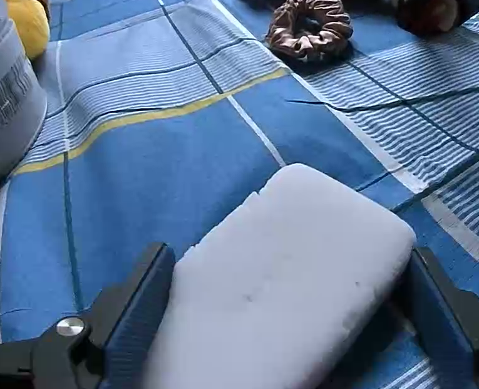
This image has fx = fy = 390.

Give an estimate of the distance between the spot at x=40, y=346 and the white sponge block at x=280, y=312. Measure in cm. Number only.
6.1
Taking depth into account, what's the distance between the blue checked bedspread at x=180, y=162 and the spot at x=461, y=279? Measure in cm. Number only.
12.4
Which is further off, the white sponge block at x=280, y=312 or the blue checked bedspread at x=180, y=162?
blue checked bedspread
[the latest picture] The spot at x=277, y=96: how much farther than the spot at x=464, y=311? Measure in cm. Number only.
12.0
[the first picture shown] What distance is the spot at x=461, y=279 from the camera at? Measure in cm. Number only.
11.3
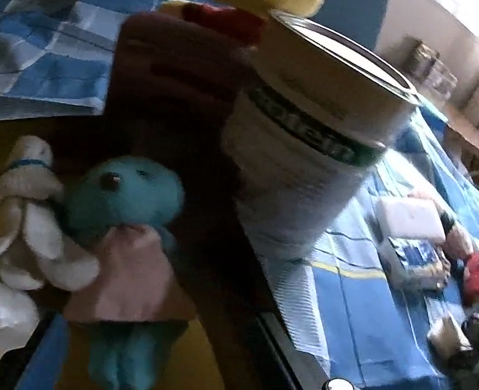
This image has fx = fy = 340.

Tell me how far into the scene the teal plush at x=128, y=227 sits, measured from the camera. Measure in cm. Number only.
18.6
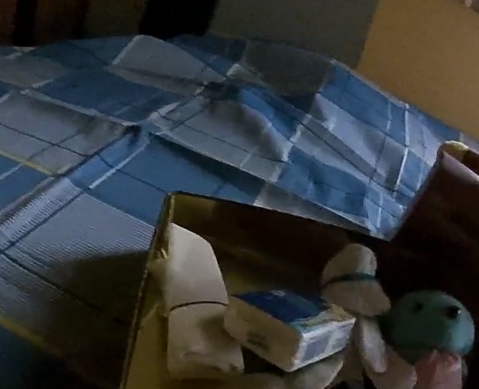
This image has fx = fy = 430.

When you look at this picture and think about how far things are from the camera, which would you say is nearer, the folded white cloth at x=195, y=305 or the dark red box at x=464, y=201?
folded white cloth
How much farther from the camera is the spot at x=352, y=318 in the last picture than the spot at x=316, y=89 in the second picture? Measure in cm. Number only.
6.6
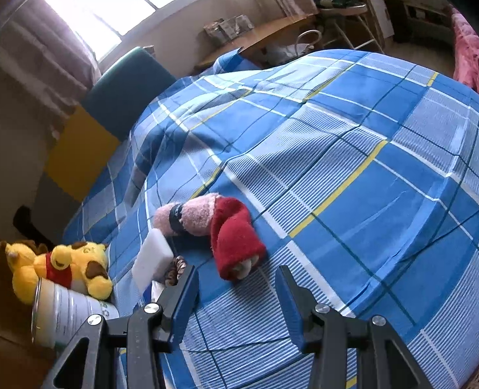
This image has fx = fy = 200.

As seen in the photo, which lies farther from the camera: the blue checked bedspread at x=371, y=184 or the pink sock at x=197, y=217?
pink sock
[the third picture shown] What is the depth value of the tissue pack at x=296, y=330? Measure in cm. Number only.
21.3
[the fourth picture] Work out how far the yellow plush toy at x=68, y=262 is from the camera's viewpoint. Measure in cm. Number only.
24.9
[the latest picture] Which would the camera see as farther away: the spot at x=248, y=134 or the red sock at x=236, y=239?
spot at x=248, y=134
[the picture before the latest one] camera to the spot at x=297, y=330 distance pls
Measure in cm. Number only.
21.3
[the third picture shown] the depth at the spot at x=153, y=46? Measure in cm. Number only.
73.2
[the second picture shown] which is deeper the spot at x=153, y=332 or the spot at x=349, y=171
spot at x=349, y=171
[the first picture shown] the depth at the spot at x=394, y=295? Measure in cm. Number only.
11.0
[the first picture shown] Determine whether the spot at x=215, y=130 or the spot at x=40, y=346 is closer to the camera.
spot at x=40, y=346
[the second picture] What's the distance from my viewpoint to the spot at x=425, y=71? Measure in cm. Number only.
130.5
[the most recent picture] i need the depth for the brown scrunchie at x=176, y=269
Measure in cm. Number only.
24.1
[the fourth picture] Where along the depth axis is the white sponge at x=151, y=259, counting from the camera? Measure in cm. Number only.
24.4
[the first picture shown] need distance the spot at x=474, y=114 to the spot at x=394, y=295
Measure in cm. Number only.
11.4
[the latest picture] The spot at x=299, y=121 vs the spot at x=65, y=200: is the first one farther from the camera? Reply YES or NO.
NO
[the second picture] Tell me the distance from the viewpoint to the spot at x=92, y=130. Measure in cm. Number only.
24.9
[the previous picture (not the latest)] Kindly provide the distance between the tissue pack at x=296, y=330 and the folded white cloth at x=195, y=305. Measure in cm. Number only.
6.7
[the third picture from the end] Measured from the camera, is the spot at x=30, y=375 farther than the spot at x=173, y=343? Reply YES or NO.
NO
